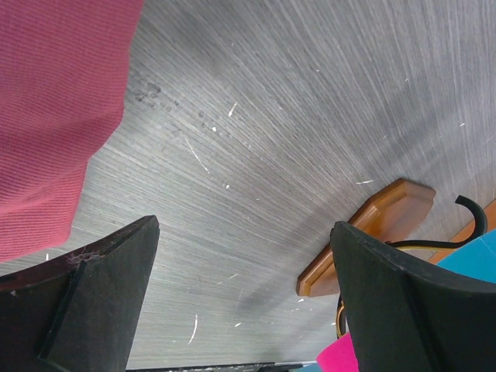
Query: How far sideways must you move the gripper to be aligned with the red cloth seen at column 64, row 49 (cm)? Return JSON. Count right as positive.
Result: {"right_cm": -6.8}
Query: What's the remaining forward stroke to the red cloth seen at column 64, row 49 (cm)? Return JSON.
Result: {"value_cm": 3.1}
